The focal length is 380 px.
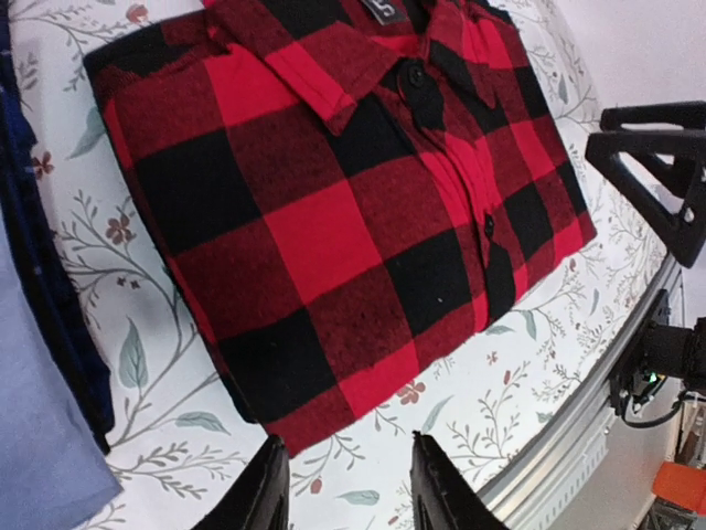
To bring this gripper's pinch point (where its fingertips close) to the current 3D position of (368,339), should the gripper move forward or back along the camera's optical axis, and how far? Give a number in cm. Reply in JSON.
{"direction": "forward", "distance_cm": 6.0}

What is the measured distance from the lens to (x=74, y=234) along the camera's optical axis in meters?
0.13

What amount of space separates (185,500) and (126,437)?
4.6 cm

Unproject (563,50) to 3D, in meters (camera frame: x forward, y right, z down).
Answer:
(0.294, 0.213, -0.209)

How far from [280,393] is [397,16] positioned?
18.4cm

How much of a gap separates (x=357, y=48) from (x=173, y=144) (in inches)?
3.56

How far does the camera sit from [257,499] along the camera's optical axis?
62 millimetres

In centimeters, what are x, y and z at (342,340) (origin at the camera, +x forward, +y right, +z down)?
(14.9, -0.3, 3.3)

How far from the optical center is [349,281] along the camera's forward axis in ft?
0.49

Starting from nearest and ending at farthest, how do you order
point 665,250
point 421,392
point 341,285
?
point 341,285 < point 421,392 < point 665,250

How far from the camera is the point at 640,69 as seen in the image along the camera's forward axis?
8.89 inches

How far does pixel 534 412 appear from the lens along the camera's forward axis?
0.27m

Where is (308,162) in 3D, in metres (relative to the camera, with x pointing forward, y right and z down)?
(0.143, -0.016, -0.038)

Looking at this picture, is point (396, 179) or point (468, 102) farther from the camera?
point (468, 102)

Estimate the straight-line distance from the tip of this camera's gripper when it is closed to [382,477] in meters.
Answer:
0.14

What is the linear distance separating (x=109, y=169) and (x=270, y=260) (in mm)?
87

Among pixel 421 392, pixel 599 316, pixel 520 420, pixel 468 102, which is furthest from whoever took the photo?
pixel 599 316

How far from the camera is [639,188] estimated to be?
14.4cm

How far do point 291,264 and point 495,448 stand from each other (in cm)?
22.2

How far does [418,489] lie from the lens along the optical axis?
82 millimetres

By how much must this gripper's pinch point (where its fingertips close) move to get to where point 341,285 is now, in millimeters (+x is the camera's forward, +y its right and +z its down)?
(54, -4, -42)

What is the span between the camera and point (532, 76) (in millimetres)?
227

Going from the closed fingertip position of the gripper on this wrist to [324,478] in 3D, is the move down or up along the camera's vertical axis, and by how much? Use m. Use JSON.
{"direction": "down", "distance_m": 0.071}

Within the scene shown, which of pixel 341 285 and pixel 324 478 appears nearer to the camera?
pixel 341 285

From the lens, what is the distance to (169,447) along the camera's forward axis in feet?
0.50

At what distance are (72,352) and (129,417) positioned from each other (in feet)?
0.15

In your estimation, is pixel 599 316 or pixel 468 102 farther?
pixel 599 316
